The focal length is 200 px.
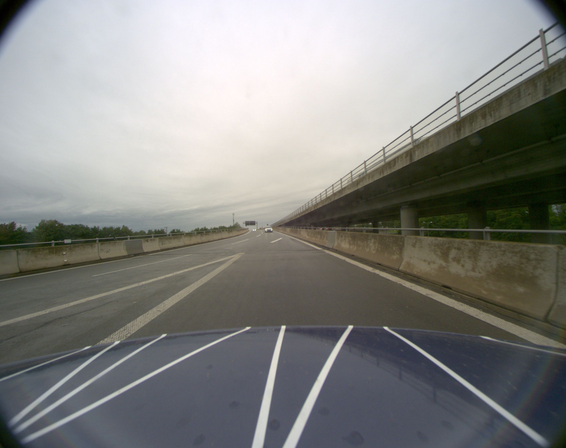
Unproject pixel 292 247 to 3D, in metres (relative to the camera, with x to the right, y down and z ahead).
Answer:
(0.66, 1.59, 15.11)

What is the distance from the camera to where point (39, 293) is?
608 cm

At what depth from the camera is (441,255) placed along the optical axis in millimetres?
4377

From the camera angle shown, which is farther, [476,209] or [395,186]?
[476,209]

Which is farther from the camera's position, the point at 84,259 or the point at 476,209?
the point at 476,209

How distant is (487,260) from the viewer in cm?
344

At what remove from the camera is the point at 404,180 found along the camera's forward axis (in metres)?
12.6

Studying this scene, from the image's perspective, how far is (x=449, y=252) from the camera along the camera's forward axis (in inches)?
164

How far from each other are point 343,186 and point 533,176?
11218 millimetres

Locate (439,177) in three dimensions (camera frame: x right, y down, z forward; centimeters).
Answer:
(798, -246, 1020)

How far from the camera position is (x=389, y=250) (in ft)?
20.7

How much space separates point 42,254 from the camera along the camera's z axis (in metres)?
9.35

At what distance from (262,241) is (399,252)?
1685cm

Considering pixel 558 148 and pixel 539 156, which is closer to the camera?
pixel 558 148

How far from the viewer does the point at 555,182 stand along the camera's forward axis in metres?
12.3

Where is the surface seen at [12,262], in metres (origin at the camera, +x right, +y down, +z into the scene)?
(-11.54, 1.56, 8.45)

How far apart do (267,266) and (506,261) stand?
671 centimetres

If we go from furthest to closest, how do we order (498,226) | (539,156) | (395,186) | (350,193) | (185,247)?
1. (498,226)
2. (185,247)
3. (350,193)
4. (395,186)
5. (539,156)

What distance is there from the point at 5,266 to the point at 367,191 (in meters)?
20.3

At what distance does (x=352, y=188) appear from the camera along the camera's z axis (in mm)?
15746

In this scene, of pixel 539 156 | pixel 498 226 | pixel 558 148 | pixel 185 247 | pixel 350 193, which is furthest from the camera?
pixel 498 226

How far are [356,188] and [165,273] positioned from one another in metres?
13.3

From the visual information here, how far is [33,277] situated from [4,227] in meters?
111
